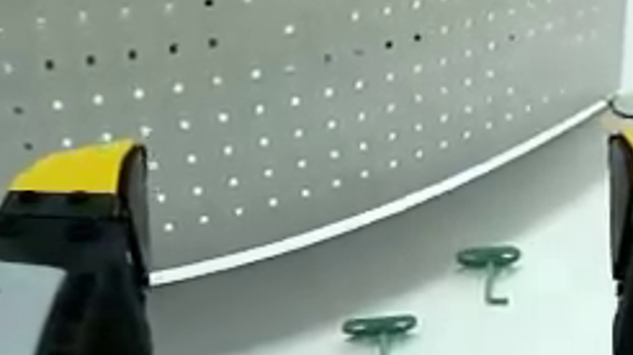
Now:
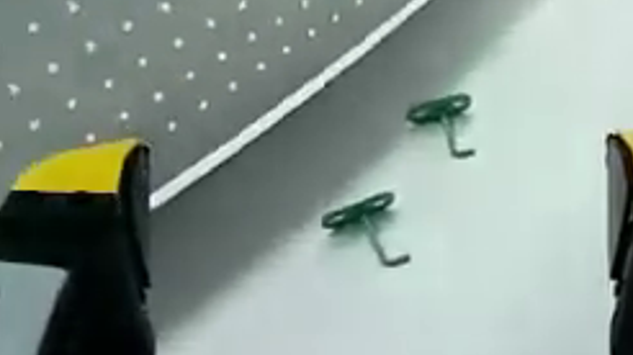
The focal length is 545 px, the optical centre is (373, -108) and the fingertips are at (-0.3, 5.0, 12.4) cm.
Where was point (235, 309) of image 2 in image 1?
out of view
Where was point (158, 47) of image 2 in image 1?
[245, 141]
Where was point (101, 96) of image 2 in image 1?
[182, 167]
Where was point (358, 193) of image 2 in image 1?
[385, 311]
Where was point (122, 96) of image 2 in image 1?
[200, 173]
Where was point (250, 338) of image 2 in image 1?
out of view
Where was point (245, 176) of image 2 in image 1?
[292, 272]
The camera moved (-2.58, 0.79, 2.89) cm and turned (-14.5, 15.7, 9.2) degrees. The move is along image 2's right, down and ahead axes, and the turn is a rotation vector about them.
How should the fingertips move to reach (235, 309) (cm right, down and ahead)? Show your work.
Match in image 1: out of view, so can't triangulate
Estimated depth: about 22.2 cm
Right of the camera: about -7.4 cm
Down from the camera: about 22.4 cm
Offset = (right, down, depth) - fingertips = (-7.4, 22.4, 22.2) - (-0.3, 5.0, 12.4) = (-7.1, 17.4, 9.8) cm
Between the fingers? no
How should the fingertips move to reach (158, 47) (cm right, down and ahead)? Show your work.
Match in image 1: (245, 141)
Lens distortion: too large to triangulate
Estimated depth: about 29.7 cm
Right of the camera: about -12.8 cm
Down from the camera: about 9.2 cm
Offset = (right, down, depth) - fingertips = (-12.8, 9.2, 29.7) - (-0.3, 5.0, 12.4) = (-12.5, 4.2, 17.3) cm
Between the fingers? no
